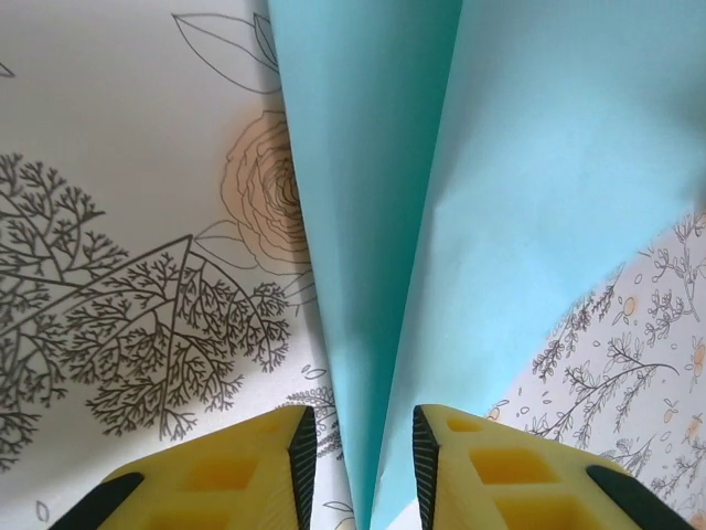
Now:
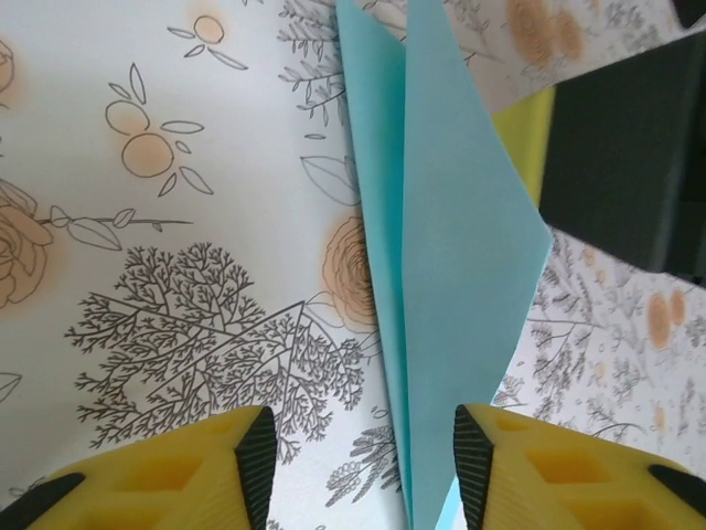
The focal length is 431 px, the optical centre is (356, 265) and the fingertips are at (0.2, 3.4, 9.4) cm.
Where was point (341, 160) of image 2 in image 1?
[246, 20]
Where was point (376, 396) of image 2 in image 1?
[308, 353]
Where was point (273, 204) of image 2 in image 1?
[127, 93]
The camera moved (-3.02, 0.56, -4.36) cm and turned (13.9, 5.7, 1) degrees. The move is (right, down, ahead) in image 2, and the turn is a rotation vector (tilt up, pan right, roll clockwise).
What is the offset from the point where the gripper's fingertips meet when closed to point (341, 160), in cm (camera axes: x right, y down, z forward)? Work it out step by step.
In image 1: (246, 20)
Lens distortion: small
Without the rotation = (246, 20) rotated by (-13.9, -5.7, -1) degrees = (209, 141)
Shift in x = 209 - 341 = -132 px
Pixels from centre = 209 - 356 = -147 px
Depth = (focal length * move right - pixels from centre * move ahead) / shift = (431 * (-3.02) - (-147) * (-4.36)) / (-132) = (-1301.62 - 640.92) / (-132) = -1942.54 / (-132) = 14.7 cm
Right of the camera = (x - centre x) * depth / focal length = (341 - 356) * 14.7 / 431 = -0.5 cm
Down from the camera = (y - centre y) * depth / focal length = (160 - 265) * 14.7 / 431 = -3.6 cm
From the fingertips = (right, down, depth) - fingertips = (-0.5, -3.6, 14.7) - (0.2, 3.4, 9.4) = (-0.7, -7.0, 5.3) cm
Would closing now pinch that exact spot? no
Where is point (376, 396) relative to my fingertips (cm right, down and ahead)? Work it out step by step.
In image 1: (308, 353)
Lens distortion: small
Without the rotation = (308, 353) rotated by (-13.9, -5.7, -1) degrees = (260, 474)
Shift in x = 260 - 376 = -116 px
Pixels from centre = 260 - 356 = -96 px
Depth = (focal length * move right - pixels from centre * move ahead) / shift = (431 * (-3.02) - (-96) * (-4.36)) / (-116) = (-1301.62 - 418.56) / (-116) = -1720.18 / (-116) = 14.8 cm
Right of the camera = (x - centre x) * depth / focal length = (376 - 356) * 14.8 / 431 = 0.7 cm
Down from the camera = (y - centre y) * depth / focal length = (396 - 265) * 14.8 / 431 = 4.5 cm
From the fingertips = (right, down, depth) - fingertips = (0.7, 4.5, 14.8) - (0.2, 3.4, 9.4) = (0.5, 1.1, 5.4) cm
Would closing now pinch that exact spot? no
